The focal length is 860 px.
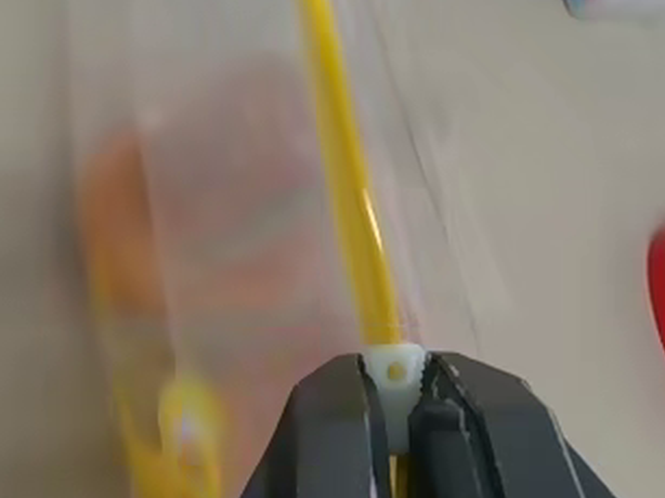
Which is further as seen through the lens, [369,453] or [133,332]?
[133,332]

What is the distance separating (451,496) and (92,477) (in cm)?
11.1

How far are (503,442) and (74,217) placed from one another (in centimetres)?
12.7

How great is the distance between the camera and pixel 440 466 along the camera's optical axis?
0.07 metres

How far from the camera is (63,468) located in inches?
6.26

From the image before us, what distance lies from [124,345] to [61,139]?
0.05 meters

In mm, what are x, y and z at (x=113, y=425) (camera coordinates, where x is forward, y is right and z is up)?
(161, -42, -34)

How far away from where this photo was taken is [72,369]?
166 mm

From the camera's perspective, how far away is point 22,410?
156mm

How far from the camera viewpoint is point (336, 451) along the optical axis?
0.07 metres

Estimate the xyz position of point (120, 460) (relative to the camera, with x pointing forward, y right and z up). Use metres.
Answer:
(0.160, -0.040, -0.040)

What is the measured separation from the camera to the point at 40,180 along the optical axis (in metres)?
0.18

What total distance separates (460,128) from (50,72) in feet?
0.59

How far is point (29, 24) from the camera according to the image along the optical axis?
0.19m

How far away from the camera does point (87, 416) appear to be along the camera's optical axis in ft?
0.54

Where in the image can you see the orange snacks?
(215, 206)

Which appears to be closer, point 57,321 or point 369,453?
point 369,453
